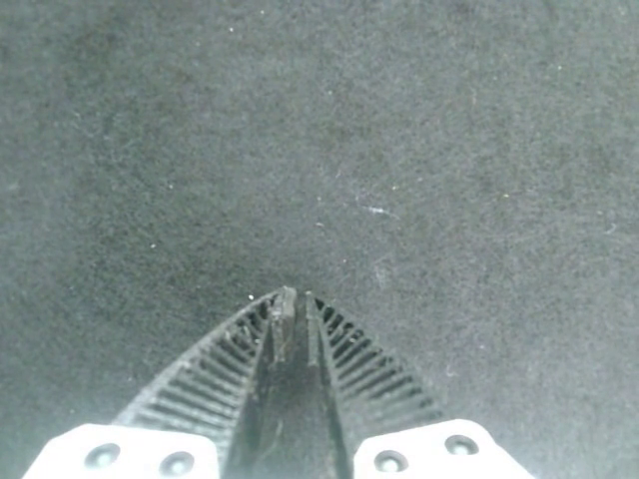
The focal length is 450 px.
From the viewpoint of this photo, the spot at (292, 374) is 12.5 centimetres away.
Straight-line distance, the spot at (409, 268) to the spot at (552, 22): 8.5 centimetres.
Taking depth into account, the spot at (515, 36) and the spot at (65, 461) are 15.2 centimetres apart.
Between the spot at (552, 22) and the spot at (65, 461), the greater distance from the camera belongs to the spot at (552, 22).
